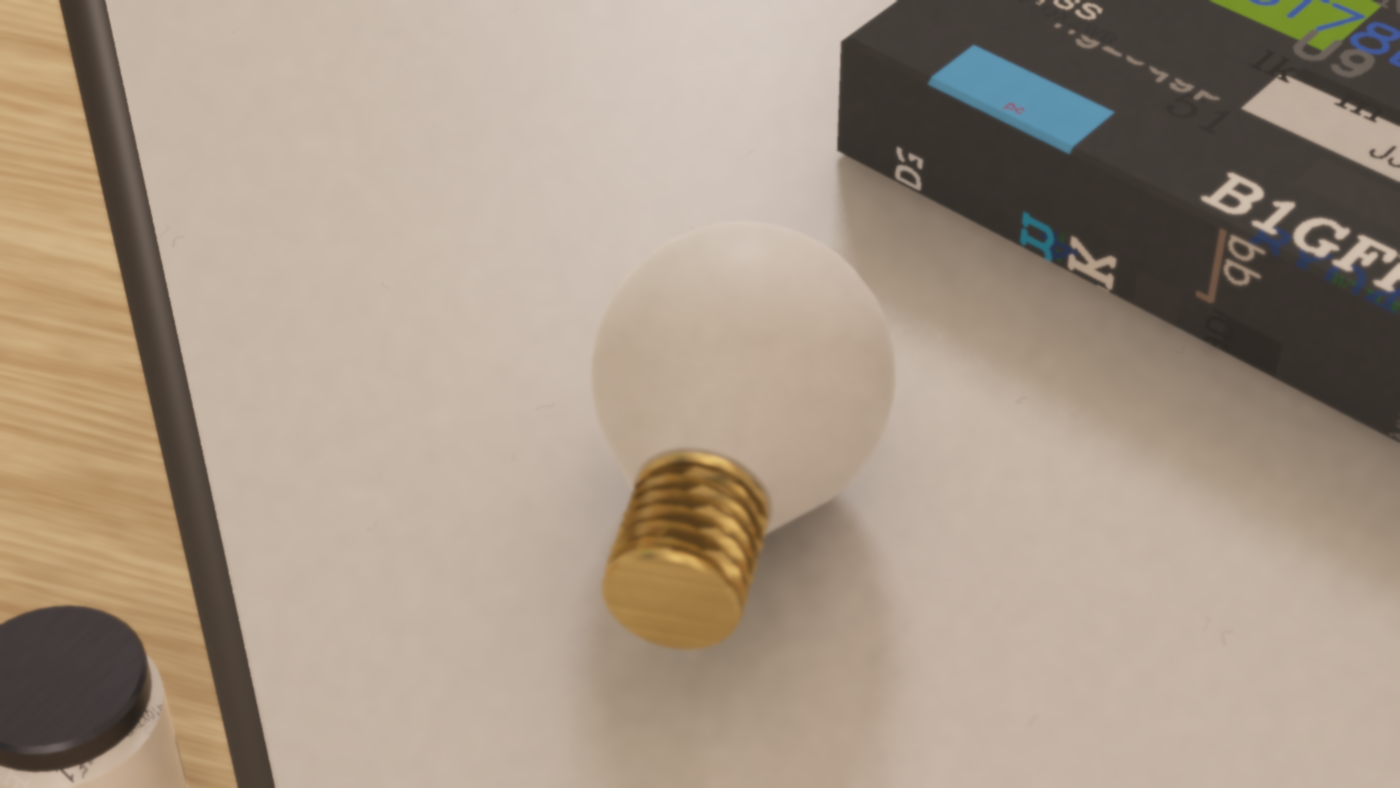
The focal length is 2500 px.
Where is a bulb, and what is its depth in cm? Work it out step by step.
Location: (730, 414)
Opposite edges: (606, 440), (885, 427)
Size in pixels = √((885 − 606)² + (440 − 427)²) = 279 px
True size ≈ 3.4 cm
Distance from the camera = focal length × true size ÷ size in pixels = 2500 × 3.4 ÷ 279 = 30.5 cm
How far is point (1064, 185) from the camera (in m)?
0.345
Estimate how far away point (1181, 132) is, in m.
0.343
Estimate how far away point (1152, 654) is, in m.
0.305
